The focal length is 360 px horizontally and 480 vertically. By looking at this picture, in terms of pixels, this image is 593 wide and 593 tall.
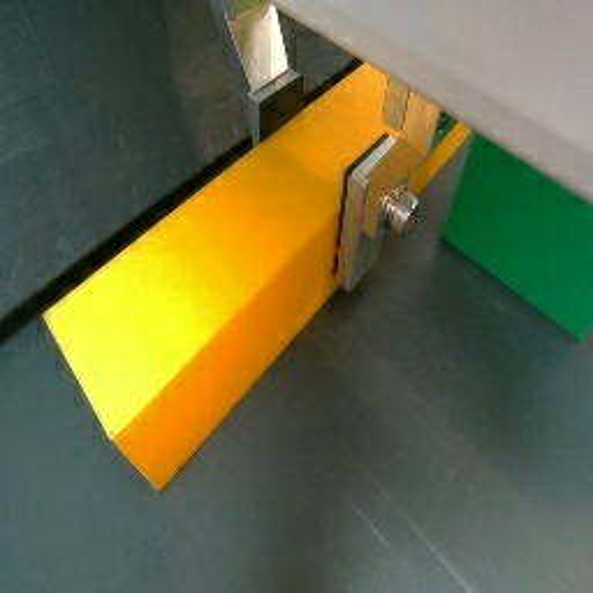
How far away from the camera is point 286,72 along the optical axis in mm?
135

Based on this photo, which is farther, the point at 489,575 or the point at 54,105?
the point at 54,105

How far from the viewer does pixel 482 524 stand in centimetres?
10.6

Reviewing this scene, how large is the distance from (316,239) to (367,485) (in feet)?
0.194

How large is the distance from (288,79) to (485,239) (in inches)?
3.55

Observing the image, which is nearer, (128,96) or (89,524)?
(89,524)

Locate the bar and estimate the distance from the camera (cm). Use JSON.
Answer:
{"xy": [209, 290], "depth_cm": 9.8}

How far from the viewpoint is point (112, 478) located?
11.4 cm

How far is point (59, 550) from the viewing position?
0.105 meters

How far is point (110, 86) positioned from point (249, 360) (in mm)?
109

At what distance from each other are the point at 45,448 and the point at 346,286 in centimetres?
10.9

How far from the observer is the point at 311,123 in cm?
13.3

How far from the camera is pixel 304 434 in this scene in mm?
120

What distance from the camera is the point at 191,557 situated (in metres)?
0.104

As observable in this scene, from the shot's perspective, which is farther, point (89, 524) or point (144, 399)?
point (89, 524)

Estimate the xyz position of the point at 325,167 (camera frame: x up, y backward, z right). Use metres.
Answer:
(0.033, -0.122, 0.012)

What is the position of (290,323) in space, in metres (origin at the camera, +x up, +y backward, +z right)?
(-0.006, -0.127, 0.000)

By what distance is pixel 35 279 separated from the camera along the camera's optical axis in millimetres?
139
